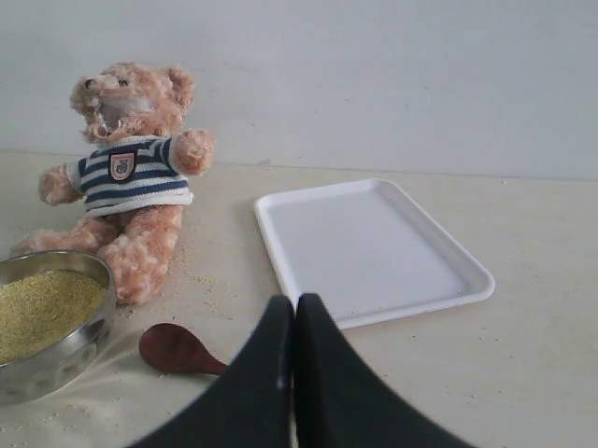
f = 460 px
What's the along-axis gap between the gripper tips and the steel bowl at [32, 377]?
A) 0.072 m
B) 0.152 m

B

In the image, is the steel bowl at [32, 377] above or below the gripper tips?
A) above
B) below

B

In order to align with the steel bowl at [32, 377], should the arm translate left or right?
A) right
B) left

B

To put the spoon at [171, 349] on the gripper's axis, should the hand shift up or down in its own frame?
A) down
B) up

A

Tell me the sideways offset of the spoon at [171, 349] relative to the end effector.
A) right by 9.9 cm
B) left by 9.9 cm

B

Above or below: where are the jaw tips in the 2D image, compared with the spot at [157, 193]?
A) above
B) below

B

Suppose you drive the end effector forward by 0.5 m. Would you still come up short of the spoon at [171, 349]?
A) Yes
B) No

B

